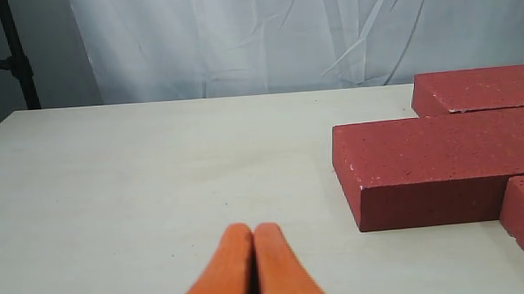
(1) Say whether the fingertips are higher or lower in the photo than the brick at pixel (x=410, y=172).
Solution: The fingertips are lower in the photo.
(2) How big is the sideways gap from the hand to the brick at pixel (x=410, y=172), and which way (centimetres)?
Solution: That's 14.3cm right.
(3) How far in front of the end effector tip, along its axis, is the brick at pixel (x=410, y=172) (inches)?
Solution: Still 9.9in.
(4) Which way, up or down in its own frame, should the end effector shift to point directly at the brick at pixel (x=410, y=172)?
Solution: Go down.
